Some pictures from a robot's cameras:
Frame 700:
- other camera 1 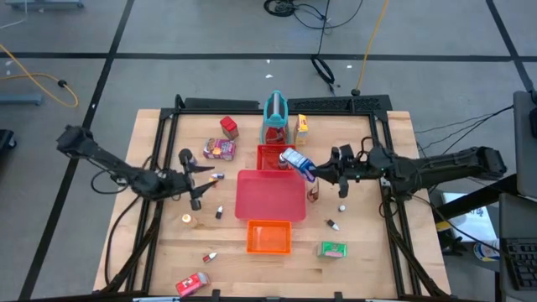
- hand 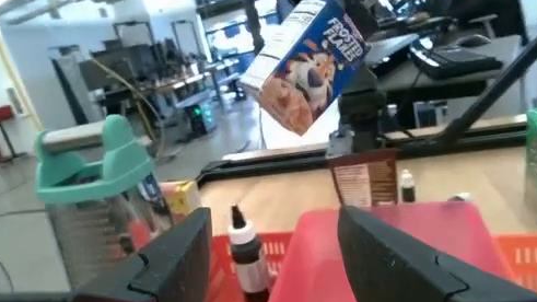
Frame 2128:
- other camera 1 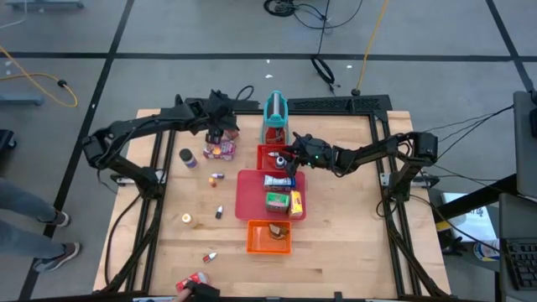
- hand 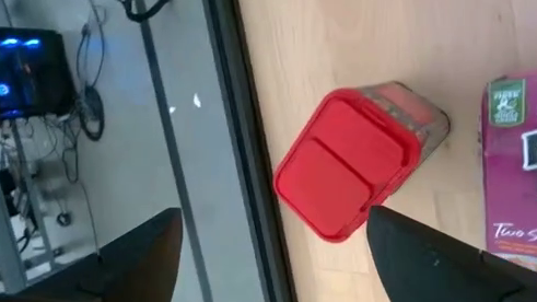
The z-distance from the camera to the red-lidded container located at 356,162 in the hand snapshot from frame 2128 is 6.2 in.
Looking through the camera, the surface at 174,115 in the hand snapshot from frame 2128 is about 63.2 in away.
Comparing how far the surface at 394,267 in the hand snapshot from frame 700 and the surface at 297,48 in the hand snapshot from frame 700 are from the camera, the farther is the surface at 297,48 in the hand snapshot from frame 700.
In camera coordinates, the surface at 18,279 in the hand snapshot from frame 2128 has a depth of 83.4 in.
